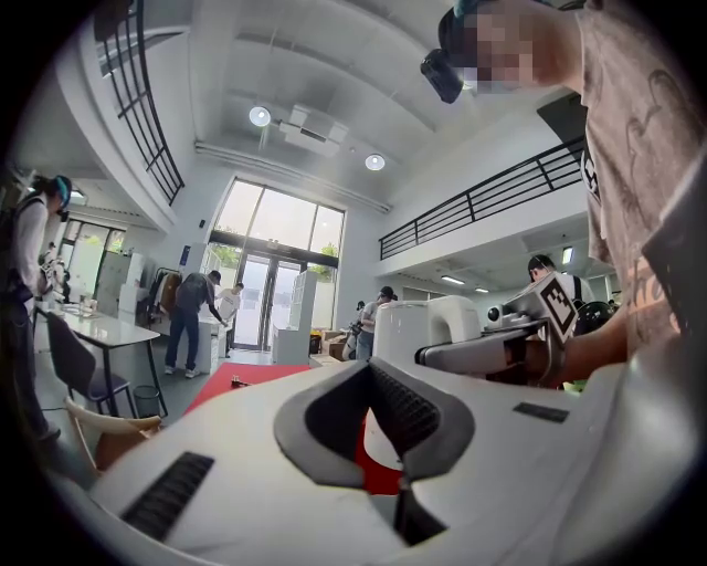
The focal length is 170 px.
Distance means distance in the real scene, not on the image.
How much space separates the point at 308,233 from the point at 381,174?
276.1cm

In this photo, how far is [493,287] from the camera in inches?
191.96

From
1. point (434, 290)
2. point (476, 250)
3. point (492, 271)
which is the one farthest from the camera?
point (434, 290)

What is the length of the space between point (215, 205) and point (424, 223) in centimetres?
463.5

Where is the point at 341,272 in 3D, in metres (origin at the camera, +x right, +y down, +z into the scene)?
(-0.440, -0.197, 4.078)

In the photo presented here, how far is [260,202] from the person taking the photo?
352.3cm

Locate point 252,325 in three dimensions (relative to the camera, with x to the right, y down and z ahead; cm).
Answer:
(-225.9, 95.2, 309.0)

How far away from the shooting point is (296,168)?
11.122 ft

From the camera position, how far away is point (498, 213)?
2.081m

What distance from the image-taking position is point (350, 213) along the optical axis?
4506 millimetres

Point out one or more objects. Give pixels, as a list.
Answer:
- kettle (425, 333)

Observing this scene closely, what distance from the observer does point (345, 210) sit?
4534mm

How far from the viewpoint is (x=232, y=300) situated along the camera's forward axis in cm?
290.0

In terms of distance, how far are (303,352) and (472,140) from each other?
542.8 cm

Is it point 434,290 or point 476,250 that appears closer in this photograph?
point 476,250

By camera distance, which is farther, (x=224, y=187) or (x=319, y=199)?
(x=319, y=199)

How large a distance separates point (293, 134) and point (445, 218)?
143.28 inches

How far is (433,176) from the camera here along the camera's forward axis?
3499mm
